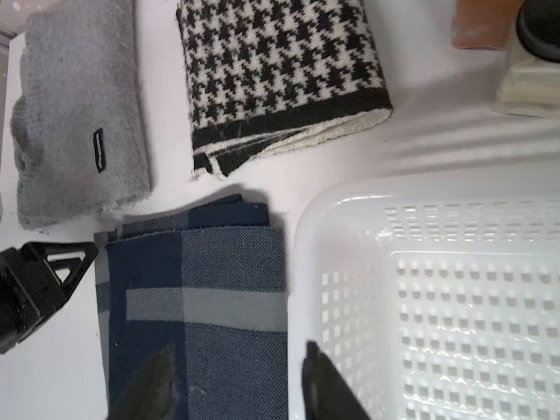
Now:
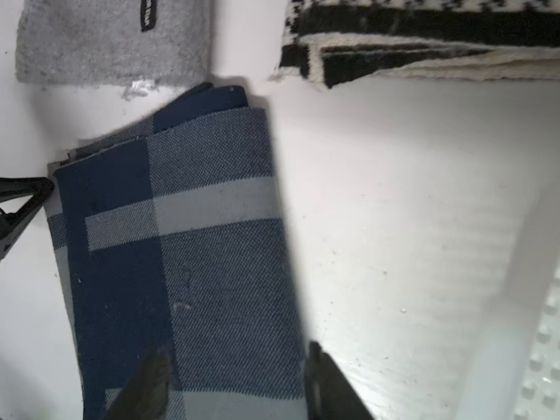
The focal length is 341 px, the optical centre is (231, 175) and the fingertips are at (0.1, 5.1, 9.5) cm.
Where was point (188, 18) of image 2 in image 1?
[127, 156]
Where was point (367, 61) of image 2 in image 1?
[239, 153]
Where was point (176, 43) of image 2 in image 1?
[121, 175]
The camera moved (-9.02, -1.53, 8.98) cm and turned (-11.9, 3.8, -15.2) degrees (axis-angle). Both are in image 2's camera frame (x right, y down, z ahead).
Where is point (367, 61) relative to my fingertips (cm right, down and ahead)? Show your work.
Match in image 1: (239, 153)
Lens distortion: small
Corrected for the turn = (239, 153) rotated by (11.9, -3.8, 15.2) degrees = (232, 81)
Parallax in x = 232 - 367 = -135 px
Pixels from centre = 232 - 231 = 1 px
Depth = (focal length · move right - pixels from centre · move ahead) / parallax = (341 · (-9.02) - 1 · 8.98) / (-135) = (-3075.82 - 8.98) / (-135) = -3084.8 / (-135) = 22.9 cm
Right of the camera ≈ 9.1 cm
Down from the camera ≈ -7.2 cm
From the fingertips = (right, down, depth) - fingertips = (9.1, -7.2, 22.9) - (0.1, 5.1, 9.5) = (9.0, -12.3, 13.4) cm
Between the fingers? no
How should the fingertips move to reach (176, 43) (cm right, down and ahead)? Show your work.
Match in image 1: (121, 175)
Lens distortion: small
Corrected for the turn = (121, 175) rotated by (11.9, -3.8, 15.2) degrees = (106, 69)
Parallax in x = 106 - 176 = -70 px
Pixels from centre = 106 - 231 = -125 px
Depth = (focal length · move right - pixels from centre · move ahead) / parallax = (341 · (-9.02) - (-125) · 8.98) / (-70) = (-3075.82 - (-1122.5)) / (-70) = -1953.32 / (-70) = 27.9 cm
Right of the camera ≈ -4.6 cm
Down from the camera ≈ -10.1 cm
From the fingertips = (right, down, depth) - fingertips = (-4.6, -10.1, 27.9) - (0.1, 5.1, 9.5) = (-4.7, -15.2, 18.4) cm
Between the fingers? no
